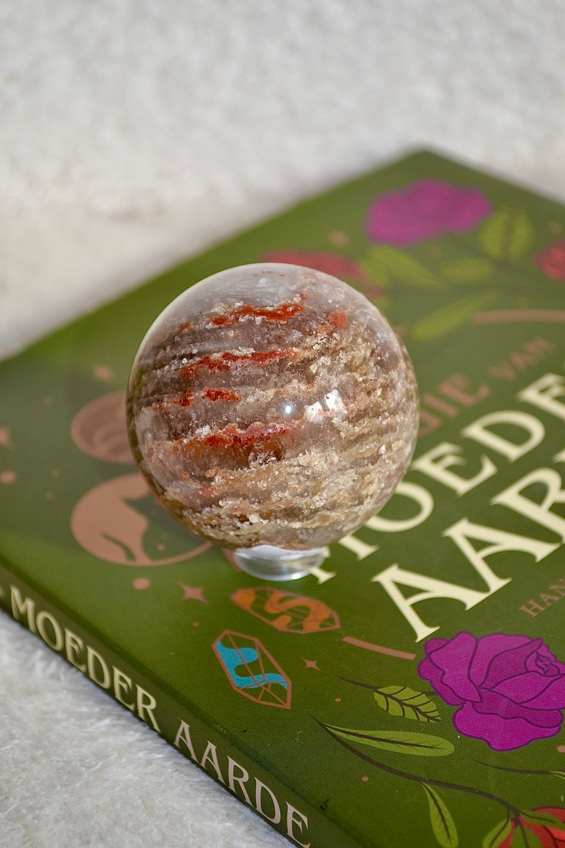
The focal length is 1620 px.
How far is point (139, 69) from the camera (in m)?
0.526
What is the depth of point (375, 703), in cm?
33.2
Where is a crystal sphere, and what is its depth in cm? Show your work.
Pixel: (272, 408)
Edge pixels: (135, 362), (410, 454)
Apparent size = √((410 - 135)² + (454 - 362)²) = 290 px
Actual size ≈ 5.8 cm
Depth = focal length × actual size / apparent size = 1620 × 5.8 / 290 = 32.4 cm
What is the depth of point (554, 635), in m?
0.344
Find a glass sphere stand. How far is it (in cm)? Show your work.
Pixel: (277, 562)
Edge pixels: (235, 560), (322, 562)
Apparent size = √((322 - 235)² + (562 - 560)²) = 87 px
Actual size ≈ 1.9 cm
Depth = focal length × actual size / apparent size = 1620 × 1.9 / 87 = 35.4 cm
